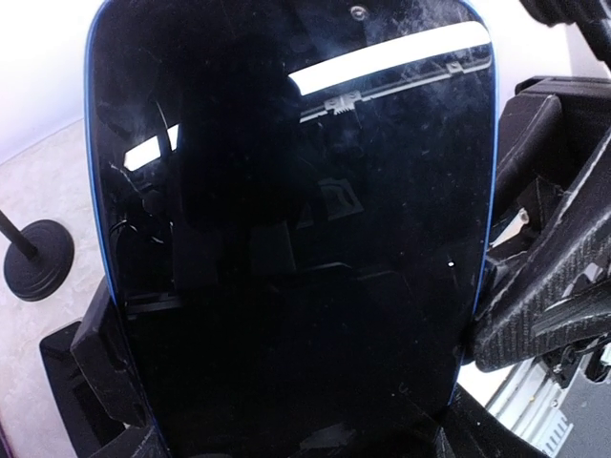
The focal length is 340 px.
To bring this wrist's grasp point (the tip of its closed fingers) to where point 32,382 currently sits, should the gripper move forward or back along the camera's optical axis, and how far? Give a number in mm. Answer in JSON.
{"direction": "forward", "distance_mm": 166}

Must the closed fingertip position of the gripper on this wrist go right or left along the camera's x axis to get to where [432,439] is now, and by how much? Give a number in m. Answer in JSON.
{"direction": "right", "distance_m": 0.033}

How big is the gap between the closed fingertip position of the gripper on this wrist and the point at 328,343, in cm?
4.4

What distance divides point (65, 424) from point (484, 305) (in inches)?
14.97

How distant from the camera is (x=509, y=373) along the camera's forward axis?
332 millimetres

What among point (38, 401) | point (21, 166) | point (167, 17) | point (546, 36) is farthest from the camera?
point (21, 166)

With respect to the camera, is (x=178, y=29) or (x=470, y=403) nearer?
(x=178, y=29)

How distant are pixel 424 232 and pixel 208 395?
0.176 feet

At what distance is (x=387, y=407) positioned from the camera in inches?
2.69

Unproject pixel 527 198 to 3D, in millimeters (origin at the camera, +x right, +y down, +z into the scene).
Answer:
(75, -10, 97)

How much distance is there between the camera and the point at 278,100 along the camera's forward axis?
0.163 feet

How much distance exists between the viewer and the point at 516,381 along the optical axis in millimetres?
326

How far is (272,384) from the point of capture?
0.206 ft

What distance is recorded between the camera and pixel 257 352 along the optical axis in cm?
6.1

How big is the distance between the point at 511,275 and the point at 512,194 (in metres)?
0.031

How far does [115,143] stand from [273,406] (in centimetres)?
5.9

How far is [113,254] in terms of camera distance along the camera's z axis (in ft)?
0.173

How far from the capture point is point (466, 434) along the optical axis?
2.53 inches

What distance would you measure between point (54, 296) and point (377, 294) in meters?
0.411

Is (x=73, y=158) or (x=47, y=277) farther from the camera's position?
(x=73, y=158)

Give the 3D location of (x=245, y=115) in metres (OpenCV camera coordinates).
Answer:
(-0.009, -0.018, 0.050)

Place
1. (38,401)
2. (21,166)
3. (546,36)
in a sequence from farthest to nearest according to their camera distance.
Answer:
1. (21,166)
2. (546,36)
3. (38,401)

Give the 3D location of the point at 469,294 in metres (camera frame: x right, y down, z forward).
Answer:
(0.033, 0.013, 0.063)

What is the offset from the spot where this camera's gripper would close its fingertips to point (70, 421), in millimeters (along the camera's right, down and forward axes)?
(-240, 143, 149)

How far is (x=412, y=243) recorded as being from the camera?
59mm

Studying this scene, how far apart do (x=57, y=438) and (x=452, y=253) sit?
0.399 m
